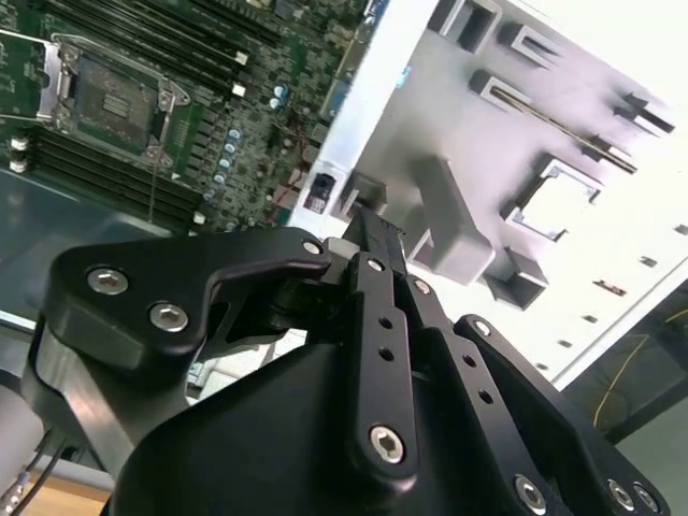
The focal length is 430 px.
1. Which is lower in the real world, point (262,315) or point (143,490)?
point (262,315)
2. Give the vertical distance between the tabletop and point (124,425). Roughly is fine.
302 millimeters
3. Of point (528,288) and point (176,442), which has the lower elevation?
point (528,288)
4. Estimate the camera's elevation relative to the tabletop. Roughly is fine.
342 millimeters
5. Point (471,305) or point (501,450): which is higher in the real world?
point (501,450)
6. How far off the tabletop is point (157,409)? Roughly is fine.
298 millimeters
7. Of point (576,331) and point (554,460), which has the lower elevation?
point (576,331)
